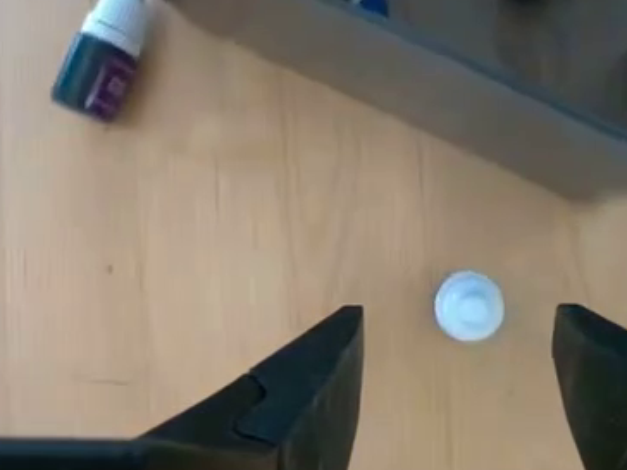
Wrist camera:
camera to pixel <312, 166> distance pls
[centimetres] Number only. 18.0
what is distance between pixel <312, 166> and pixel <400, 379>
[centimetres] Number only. 7.2
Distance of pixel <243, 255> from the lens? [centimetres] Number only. 18.1
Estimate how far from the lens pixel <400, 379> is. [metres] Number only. 0.166
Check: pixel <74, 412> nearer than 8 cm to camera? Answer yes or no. no
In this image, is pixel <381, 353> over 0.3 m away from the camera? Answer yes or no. no
